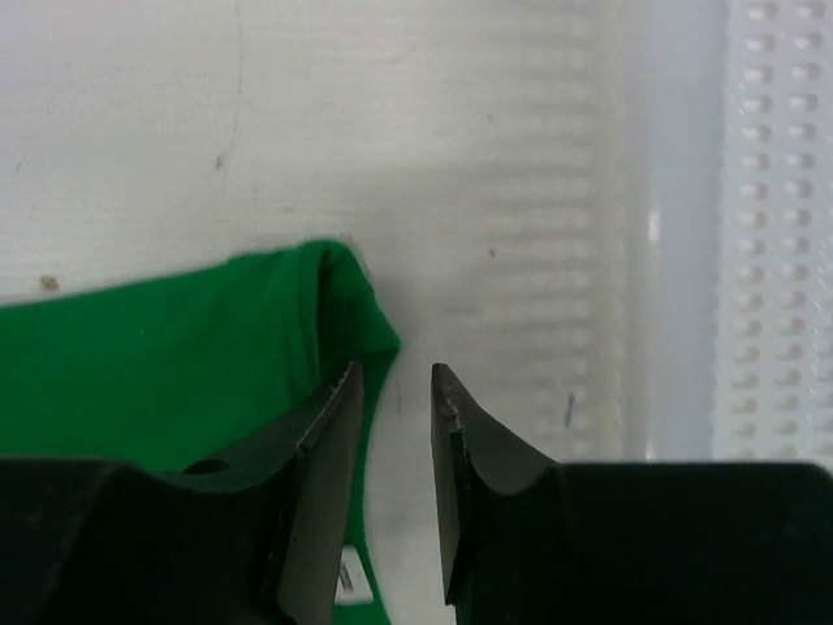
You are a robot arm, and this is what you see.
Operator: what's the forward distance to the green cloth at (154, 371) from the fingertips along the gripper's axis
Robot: 1.3 centimeters
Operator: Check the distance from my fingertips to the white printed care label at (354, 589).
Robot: 9.8 centimeters
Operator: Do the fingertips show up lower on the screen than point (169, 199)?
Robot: yes
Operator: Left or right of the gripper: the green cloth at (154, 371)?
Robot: left
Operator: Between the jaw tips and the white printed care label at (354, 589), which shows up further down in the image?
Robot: the white printed care label at (354, 589)
